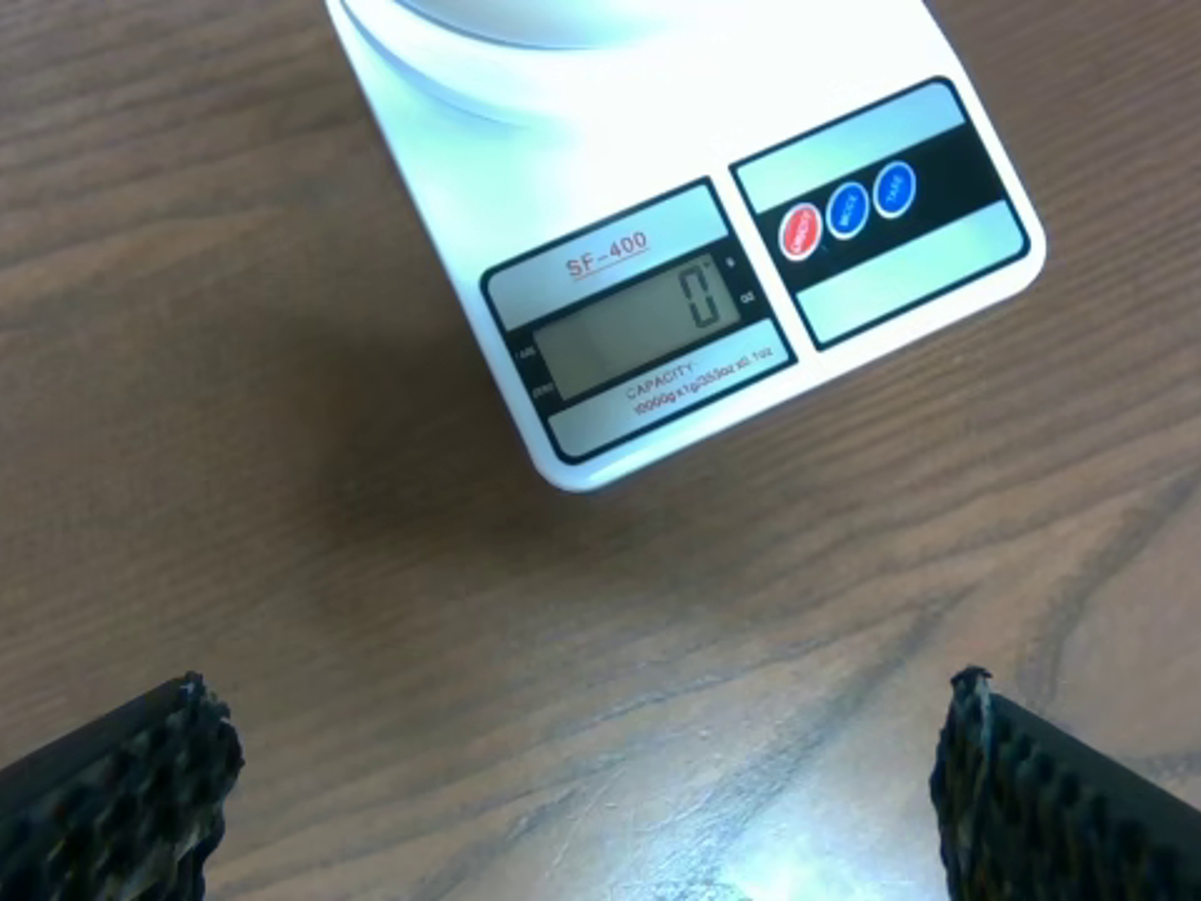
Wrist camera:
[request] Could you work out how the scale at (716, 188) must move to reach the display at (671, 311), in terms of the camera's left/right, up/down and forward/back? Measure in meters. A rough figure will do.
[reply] Left: 0.01 m; down: 0.03 m; back: 0.00 m
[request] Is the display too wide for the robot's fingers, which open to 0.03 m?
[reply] No
